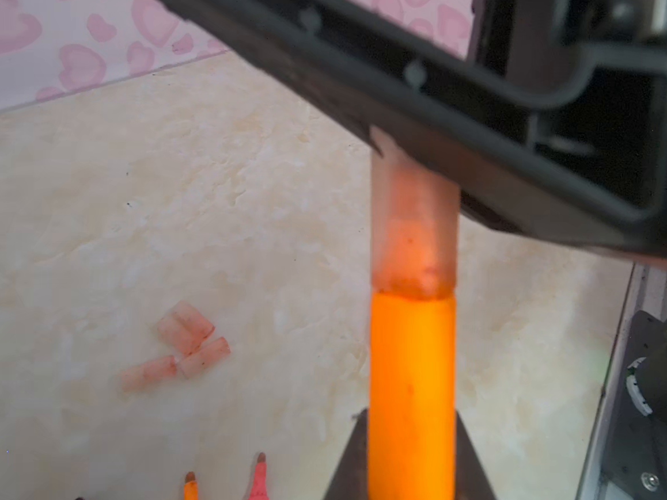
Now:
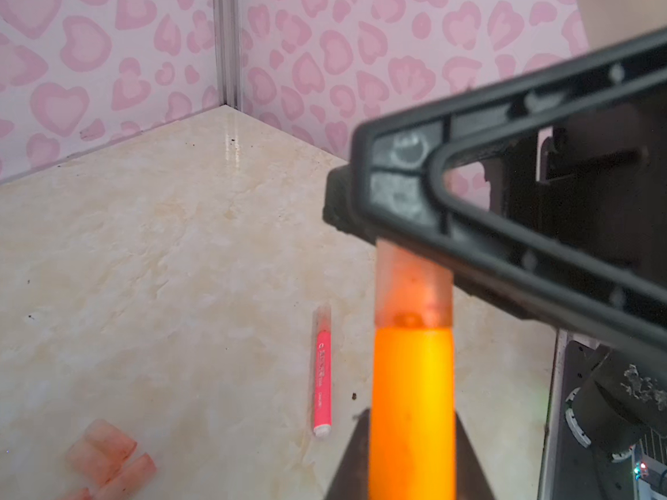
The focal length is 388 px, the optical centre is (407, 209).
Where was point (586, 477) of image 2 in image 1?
[642, 445]
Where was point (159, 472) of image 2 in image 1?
[233, 355]
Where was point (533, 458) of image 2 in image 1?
[585, 415]
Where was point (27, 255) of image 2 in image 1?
[126, 150]
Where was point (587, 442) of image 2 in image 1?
[648, 411]
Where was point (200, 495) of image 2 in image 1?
[266, 382]
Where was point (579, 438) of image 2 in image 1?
[639, 405]
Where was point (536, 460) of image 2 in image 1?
[588, 417]
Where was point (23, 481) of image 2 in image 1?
[121, 340]
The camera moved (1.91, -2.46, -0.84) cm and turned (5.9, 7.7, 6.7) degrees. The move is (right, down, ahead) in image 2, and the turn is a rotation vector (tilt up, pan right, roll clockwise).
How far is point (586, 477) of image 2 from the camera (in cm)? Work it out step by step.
Same point in image 1: (642, 445)
Lens distortion: small, but non-square pixels can throw off triangulation
Depth ≈ 36.3 cm
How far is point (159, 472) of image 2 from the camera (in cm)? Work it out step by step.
Same point in image 1: (233, 355)
Lens distortion: small, but non-square pixels can throw off triangulation
Depth ≈ 30.2 cm
